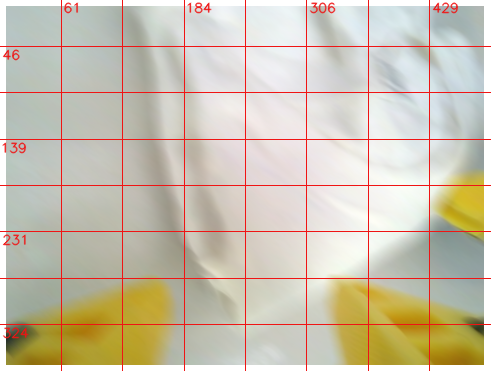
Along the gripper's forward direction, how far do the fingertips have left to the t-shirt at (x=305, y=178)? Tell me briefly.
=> The t-shirt at (x=305, y=178): 4.8 cm.
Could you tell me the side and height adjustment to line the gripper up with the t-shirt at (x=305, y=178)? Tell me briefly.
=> The move is 2.4 cm to the right and 1.9 cm up.
